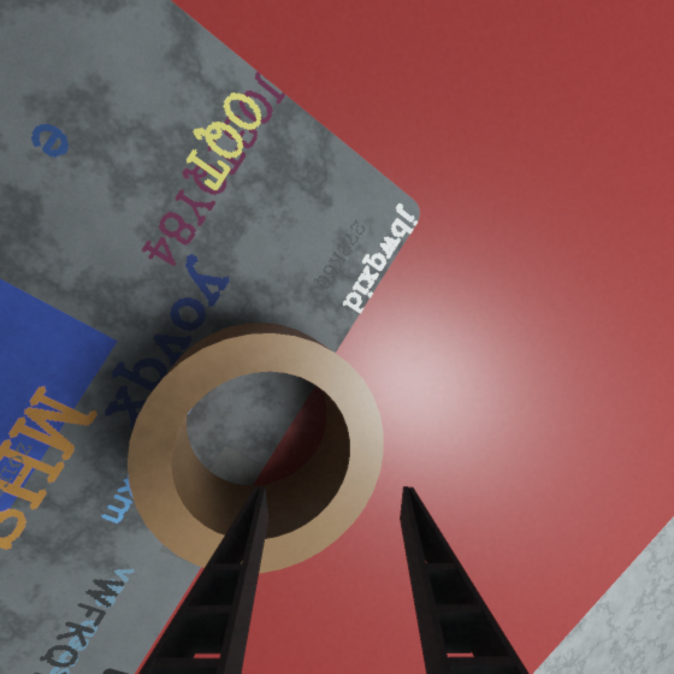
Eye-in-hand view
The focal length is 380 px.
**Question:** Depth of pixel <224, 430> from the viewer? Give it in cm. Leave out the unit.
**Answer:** 20.6

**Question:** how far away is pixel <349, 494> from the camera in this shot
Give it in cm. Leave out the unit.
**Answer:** 17.7

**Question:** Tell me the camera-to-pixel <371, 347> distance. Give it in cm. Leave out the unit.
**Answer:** 22.2

